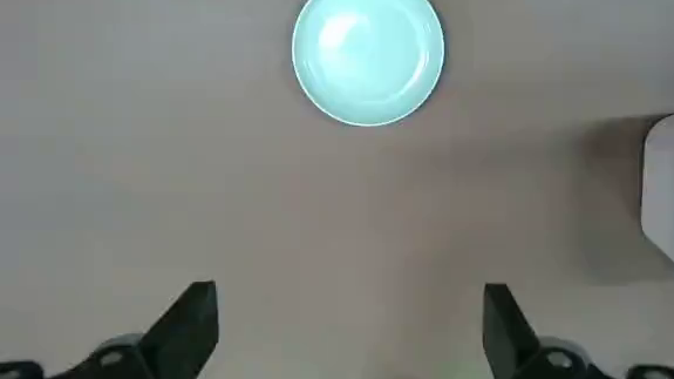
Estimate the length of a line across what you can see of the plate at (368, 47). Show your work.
Real size ≈ 19.9 cm
Opposite edges: (292, 49), (443, 49)
Size in pixels = 443 - 292 = 151 px
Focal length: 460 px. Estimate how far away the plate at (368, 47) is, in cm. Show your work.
Distance from the camera = focal length · real size / size in pixels = 460 · 19.9 / 151 = 60.6 cm
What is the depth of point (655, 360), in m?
0.720
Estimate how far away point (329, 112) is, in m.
0.616
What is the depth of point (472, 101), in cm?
63.6
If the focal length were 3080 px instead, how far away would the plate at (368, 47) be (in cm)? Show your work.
Distance from the camera = focal length · real size / size in pixels = 3080 · 19.9 / 151 = 405.9 cm
